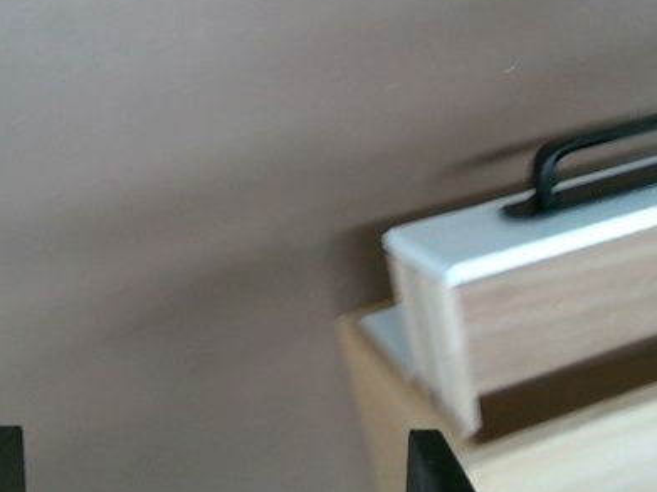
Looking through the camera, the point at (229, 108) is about 44.5cm away.
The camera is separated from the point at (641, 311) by 38.6cm.
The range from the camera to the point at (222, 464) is 51.4cm.
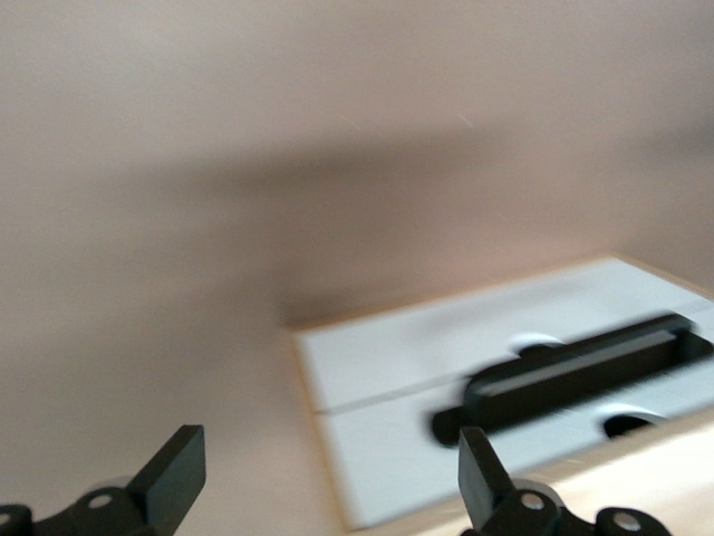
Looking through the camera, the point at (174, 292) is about 33.1cm away.
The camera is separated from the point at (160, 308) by 33.3cm.
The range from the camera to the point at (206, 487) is 41.3cm.
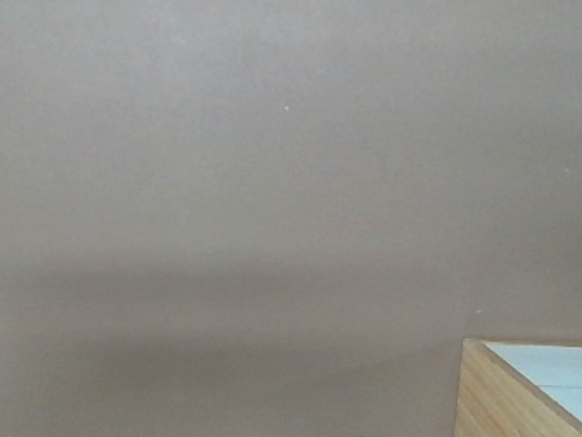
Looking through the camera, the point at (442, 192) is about 62.4cm away.
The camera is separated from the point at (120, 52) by 56.5cm.
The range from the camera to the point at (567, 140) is 63.1cm.
